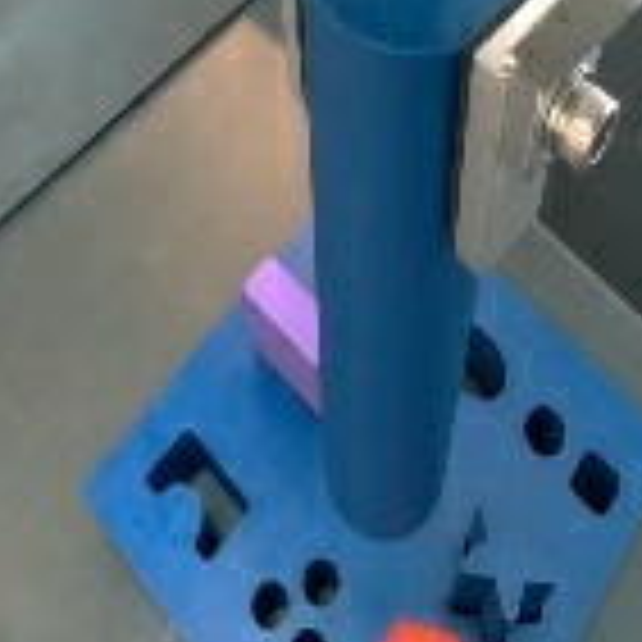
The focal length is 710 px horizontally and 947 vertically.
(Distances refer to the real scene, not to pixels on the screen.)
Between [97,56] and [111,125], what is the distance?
3.8 cm

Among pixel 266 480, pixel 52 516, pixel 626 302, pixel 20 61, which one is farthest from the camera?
pixel 20 61

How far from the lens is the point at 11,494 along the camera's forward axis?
1.449ft

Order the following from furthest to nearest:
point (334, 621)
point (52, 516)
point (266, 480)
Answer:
1. point (52, 516)
2. point (266, 480)
3. point (334, 621)

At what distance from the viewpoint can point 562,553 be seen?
36.2 cm

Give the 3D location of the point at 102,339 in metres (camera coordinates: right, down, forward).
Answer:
(-0.141, 0.008, 0.476)

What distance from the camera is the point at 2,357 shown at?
474mm

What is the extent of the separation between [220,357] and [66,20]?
241 millimetres

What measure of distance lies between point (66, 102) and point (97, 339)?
0.139m

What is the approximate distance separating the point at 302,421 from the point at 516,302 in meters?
0.136

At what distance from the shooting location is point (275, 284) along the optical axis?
0.367 m

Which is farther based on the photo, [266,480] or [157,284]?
[157,284]

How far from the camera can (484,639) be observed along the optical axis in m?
0.349

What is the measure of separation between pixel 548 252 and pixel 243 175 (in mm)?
220

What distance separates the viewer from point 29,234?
508 mm

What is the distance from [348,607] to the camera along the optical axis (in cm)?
35.9

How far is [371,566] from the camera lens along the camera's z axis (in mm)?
365

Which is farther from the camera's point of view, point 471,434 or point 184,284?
point 184,284

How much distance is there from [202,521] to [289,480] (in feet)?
0.155

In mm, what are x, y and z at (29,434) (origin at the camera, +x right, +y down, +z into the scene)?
(-179, 52, 454)

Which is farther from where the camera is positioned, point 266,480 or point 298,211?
point 298,211

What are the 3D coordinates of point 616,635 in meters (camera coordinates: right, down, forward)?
(0.166, 0.132, 0.392)

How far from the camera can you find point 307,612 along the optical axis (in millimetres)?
359
